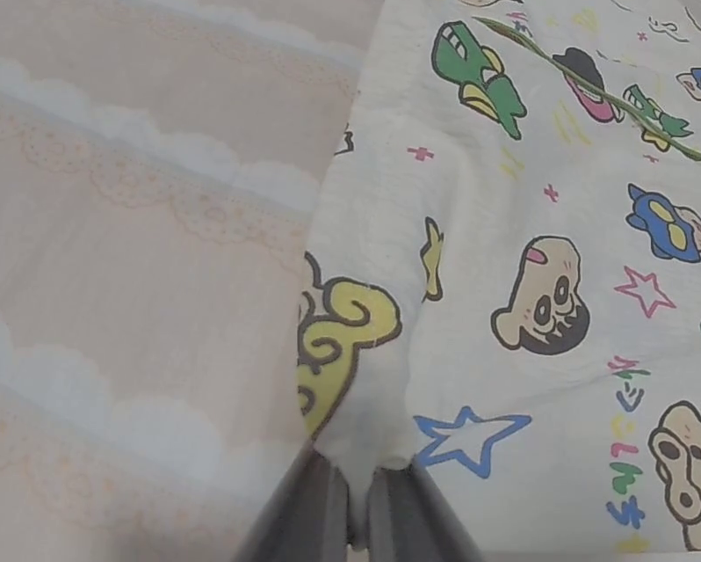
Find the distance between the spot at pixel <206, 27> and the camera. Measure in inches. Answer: 6.5 inches
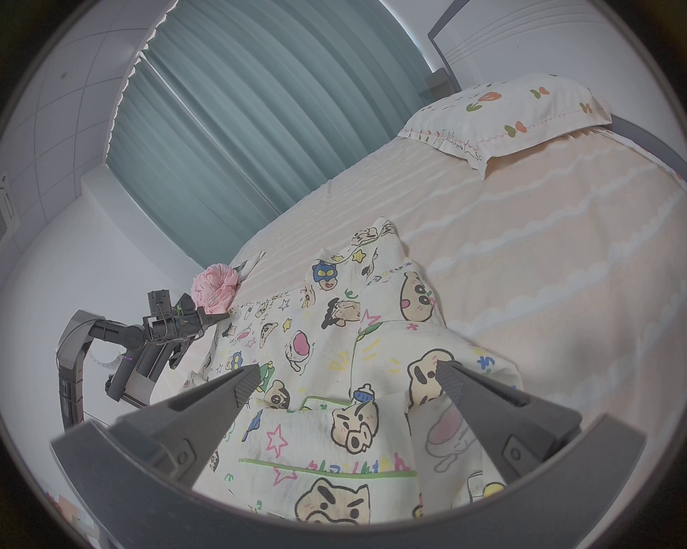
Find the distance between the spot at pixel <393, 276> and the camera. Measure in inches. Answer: 6.8 inches
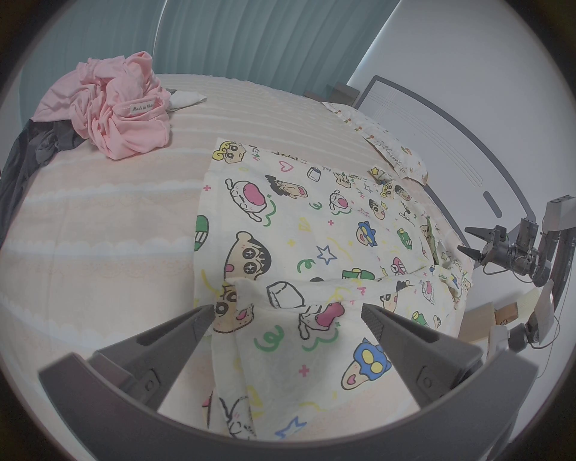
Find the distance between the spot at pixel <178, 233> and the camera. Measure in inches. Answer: 4.8 inches
